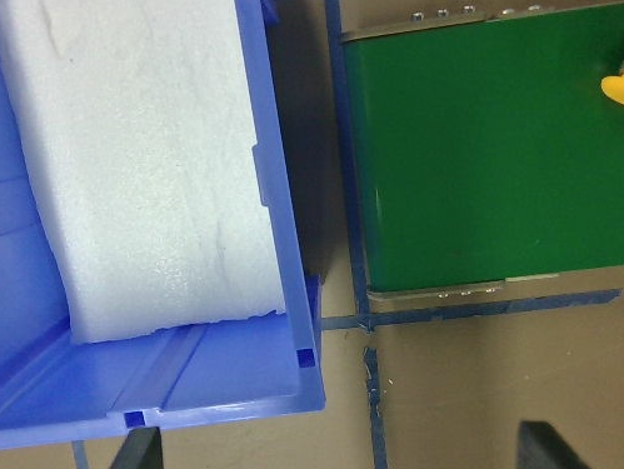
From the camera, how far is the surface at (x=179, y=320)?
about 403 millimeters
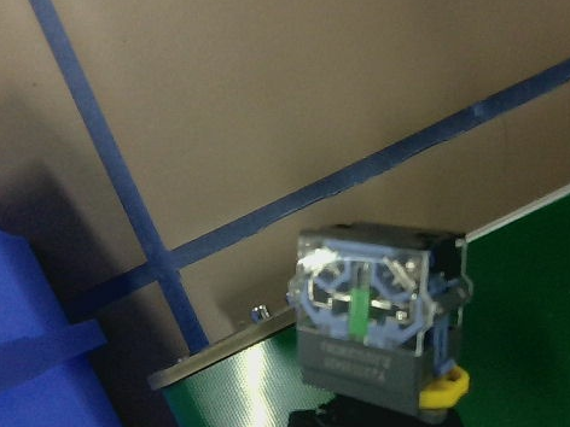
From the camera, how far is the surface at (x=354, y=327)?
about 137 millimeters
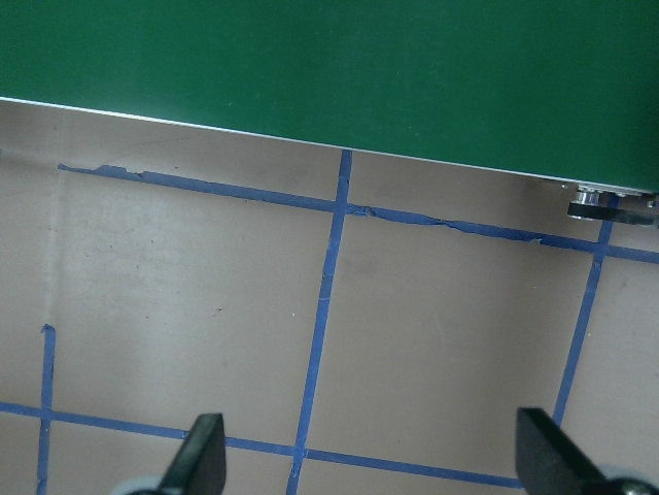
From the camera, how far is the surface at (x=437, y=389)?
about 456 millimeters
